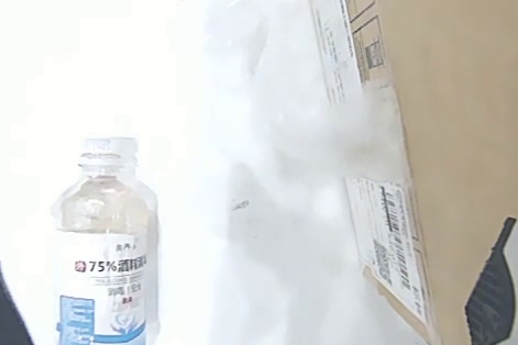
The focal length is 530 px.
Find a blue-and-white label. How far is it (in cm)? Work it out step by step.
Position in the image: (107, 271)
Opposite edges: (58, 298), (144, 299)
Apparent size = sqrt((144 - 58)**2 + (299 - 298)**2) = 86 px
Real size ~ 5.7 cm
Distance from the camera = focal length * real size / apparent size = 530 * 5.7 / 86 = 35.1 cm
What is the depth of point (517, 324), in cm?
9.4
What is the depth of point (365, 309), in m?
0.42
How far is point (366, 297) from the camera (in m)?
0.42
